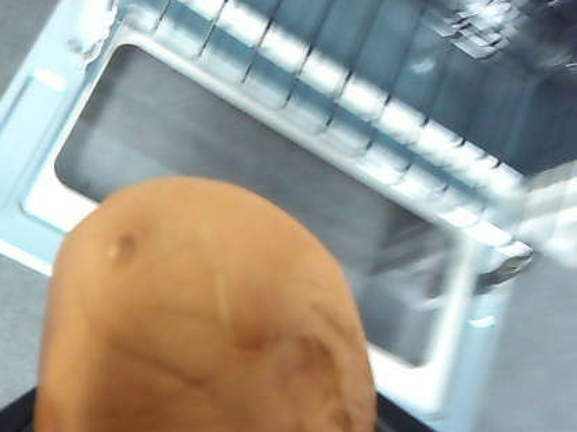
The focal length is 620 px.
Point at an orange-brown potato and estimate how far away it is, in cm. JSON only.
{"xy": [205, 413], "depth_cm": 8.3}
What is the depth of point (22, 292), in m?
0.318
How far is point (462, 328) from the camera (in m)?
0.350
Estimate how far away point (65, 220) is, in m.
0.288
